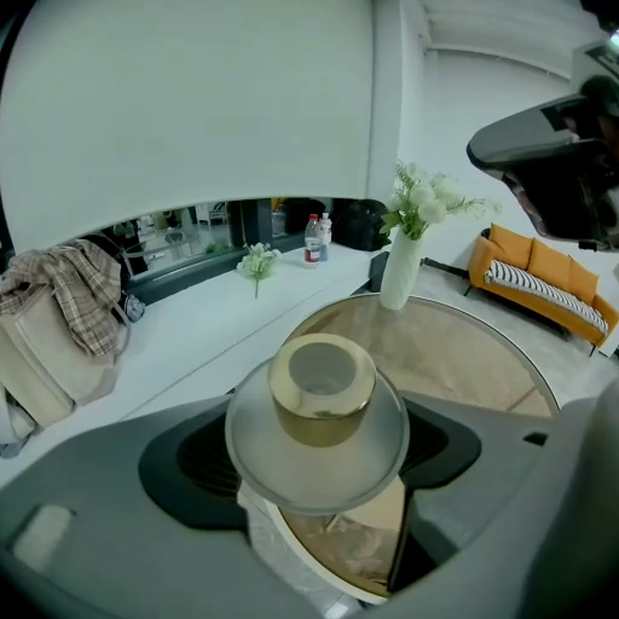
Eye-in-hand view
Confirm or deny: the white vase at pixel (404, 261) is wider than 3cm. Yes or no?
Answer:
Yes.
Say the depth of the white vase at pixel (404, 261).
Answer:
~37.1cm.
